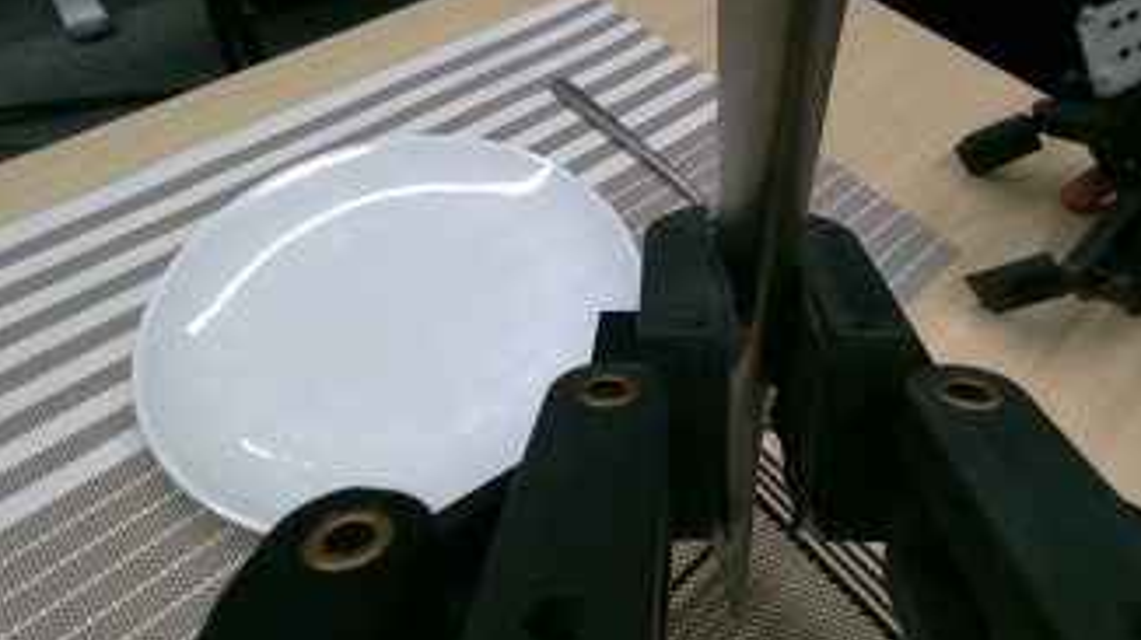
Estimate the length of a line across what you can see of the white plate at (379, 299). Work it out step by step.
True size ≈ 19.7 cm
Opposite edges: (226, 517), (508, 147)
Size in the image = √((508 − 226)² + (517 − 147)²) = 465 px
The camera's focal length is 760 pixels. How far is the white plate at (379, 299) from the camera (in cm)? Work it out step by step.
Depth = focal length × true size / size in the image = 760 × 19.7 / 465 = 32.2 cm
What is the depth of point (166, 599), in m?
0.25
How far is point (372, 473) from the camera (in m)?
0.28
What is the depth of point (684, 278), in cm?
8.9
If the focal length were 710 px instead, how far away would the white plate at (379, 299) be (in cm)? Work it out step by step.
Depth = focal length × true size / size in the image = 710 × 19.7 / 465 = 30.1 cm
